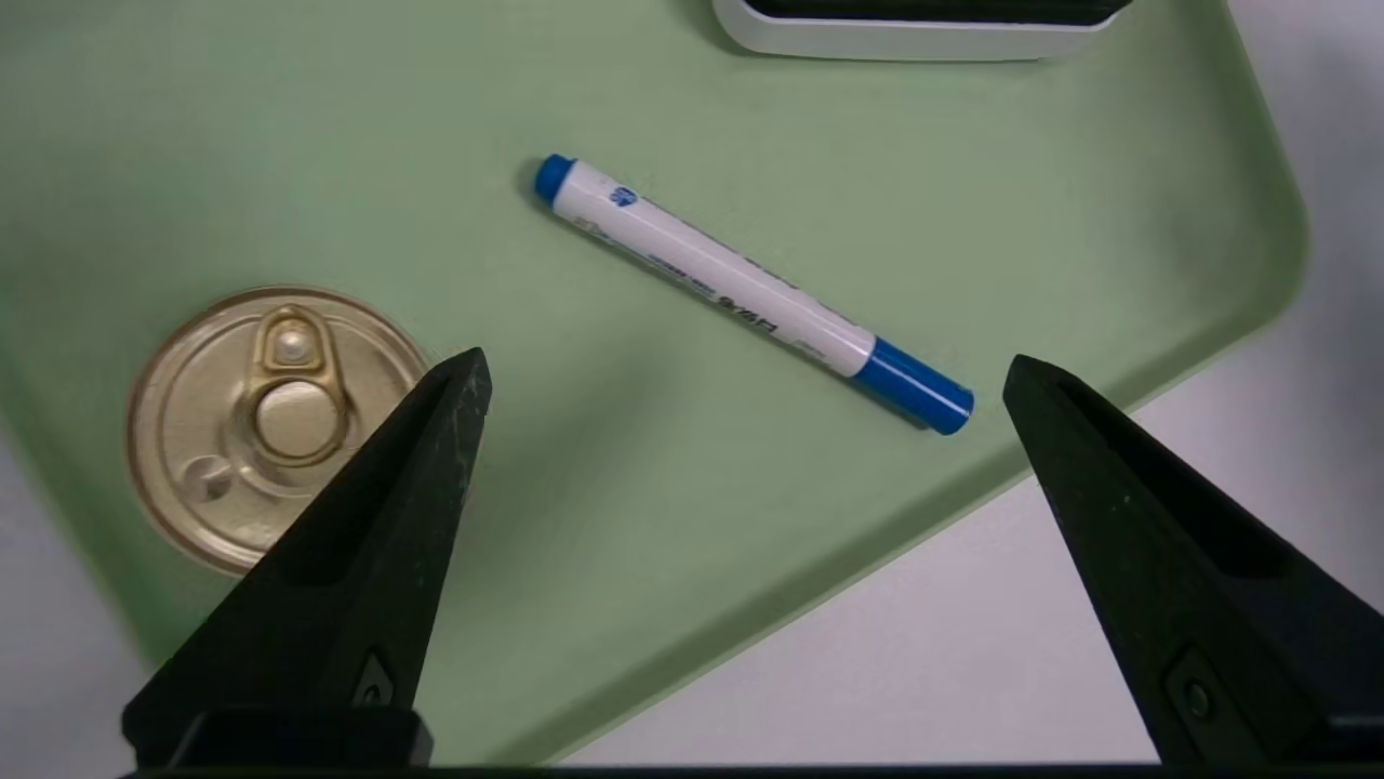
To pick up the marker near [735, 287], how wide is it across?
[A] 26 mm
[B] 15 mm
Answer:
[B]
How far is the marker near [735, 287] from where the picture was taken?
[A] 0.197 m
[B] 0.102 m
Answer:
[A]
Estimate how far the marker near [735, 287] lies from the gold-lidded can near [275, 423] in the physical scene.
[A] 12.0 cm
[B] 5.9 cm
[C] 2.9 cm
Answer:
[A]
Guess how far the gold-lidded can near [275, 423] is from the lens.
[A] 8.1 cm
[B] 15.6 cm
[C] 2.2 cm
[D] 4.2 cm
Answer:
[B]
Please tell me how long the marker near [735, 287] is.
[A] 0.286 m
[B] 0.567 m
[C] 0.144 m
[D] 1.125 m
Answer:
[C]
